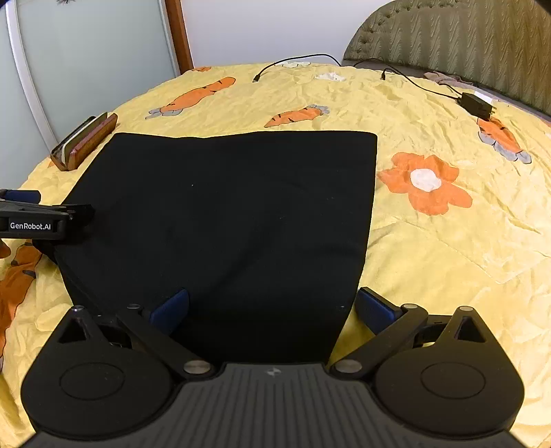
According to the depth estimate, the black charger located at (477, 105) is 339 millimetres from the camera.
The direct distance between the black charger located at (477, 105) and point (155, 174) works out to 557 millimetres.
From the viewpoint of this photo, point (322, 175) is 204 millimetres away.
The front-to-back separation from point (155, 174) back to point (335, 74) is 275 millimetres.
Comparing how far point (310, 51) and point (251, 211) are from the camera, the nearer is point (251, 211).
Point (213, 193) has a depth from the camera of 200 millimetres.
